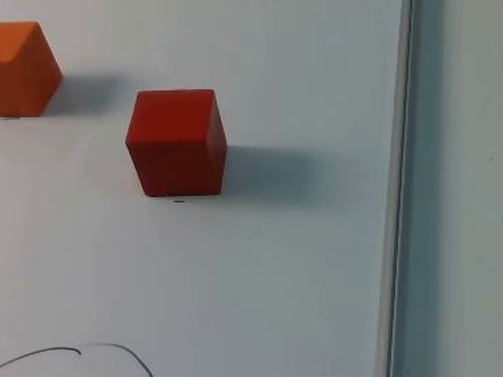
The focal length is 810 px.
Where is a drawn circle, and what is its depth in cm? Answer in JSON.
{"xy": [124, 351], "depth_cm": 46.6}
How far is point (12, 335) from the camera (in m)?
0.480
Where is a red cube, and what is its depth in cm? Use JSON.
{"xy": [174, 137], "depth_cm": 50.4}
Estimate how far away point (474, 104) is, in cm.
59.5
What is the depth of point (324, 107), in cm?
59.7
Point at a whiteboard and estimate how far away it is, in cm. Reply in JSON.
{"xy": [249, 295], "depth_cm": 48.7}
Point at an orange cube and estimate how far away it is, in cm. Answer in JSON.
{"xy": [5, 71], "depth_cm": 57.9}
